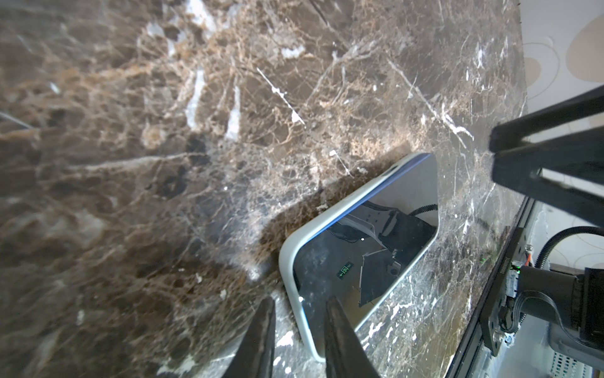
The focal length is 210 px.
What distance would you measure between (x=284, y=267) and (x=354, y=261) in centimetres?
4.5

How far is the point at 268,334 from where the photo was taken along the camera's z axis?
0.073m

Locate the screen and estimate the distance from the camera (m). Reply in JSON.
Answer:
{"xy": [375, 235], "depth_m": 0.132}

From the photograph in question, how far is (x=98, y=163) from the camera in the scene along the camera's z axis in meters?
0.072

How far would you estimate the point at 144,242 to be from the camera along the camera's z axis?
80 mm

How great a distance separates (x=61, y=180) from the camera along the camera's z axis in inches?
2.66

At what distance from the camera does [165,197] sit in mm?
83

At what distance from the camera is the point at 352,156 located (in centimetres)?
14.0

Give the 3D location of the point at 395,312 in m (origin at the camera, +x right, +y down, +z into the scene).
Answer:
(0.078, 0.093, 0.171)

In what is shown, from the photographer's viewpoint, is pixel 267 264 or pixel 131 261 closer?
pixel 131 261

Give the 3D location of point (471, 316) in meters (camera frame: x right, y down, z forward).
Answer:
(0.215, 0.148, 0.263)

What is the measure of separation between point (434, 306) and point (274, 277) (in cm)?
18.6

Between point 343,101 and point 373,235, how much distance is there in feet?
0.266

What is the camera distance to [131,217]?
0.078m

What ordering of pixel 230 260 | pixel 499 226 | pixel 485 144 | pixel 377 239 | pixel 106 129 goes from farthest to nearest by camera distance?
pixel 499 226 > pixel 485 144 > pixel 377 239 > pixel 230 260 > pixel 106 129

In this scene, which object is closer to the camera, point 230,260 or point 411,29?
point 230,260

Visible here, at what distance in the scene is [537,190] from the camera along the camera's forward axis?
0.106 metres

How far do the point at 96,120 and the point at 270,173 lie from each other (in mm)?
67
